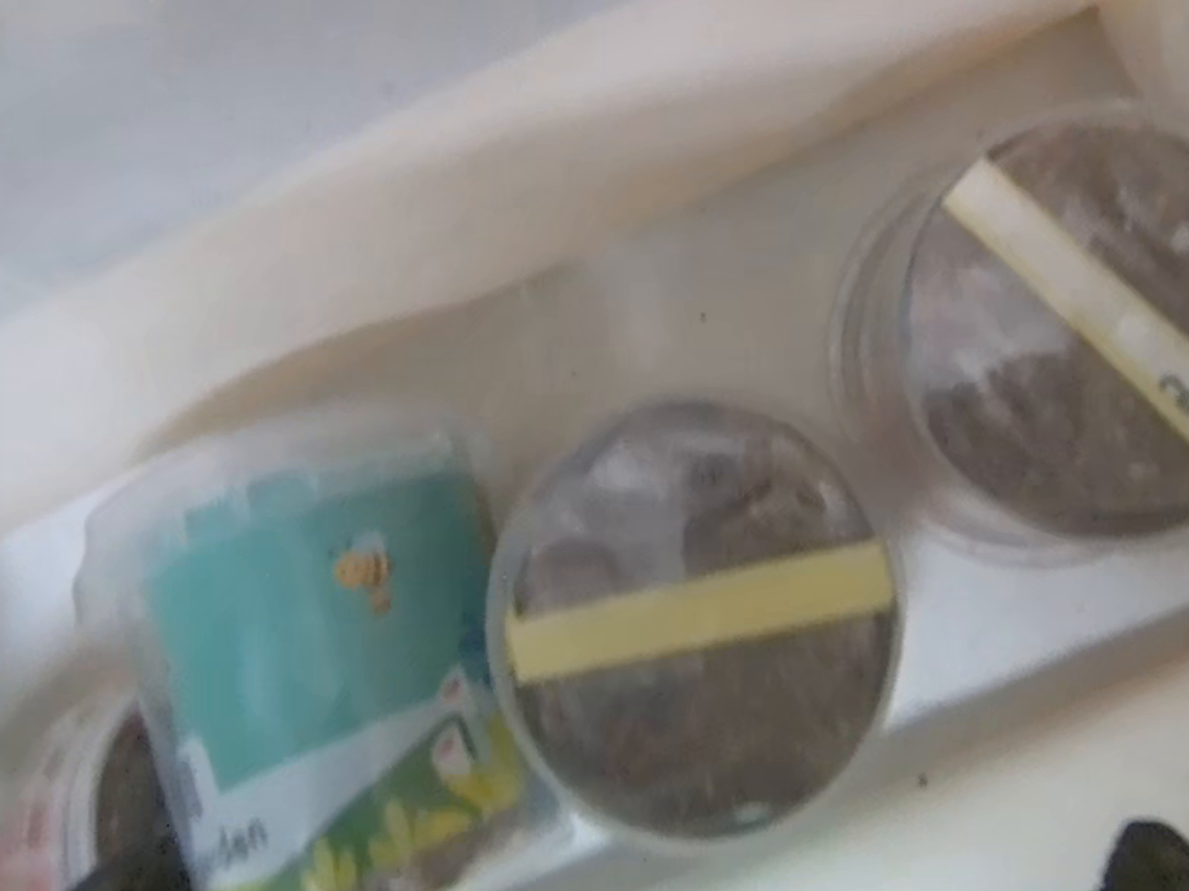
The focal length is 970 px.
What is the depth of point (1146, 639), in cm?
17.6
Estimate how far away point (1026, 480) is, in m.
0.14
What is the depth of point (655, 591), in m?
0.13
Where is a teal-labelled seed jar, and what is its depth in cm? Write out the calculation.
Position in the image: (291, 555)
Opposite edges: (155, 754), (485, 630)
Size in the image = sqrt((485 - 155)^2 + (754 - 630)^2) = 353 px
True size: about 4.8 cm
Depth = focal length * true size / size in the image = 970 * 4.8 / 353 = 13.2 cm
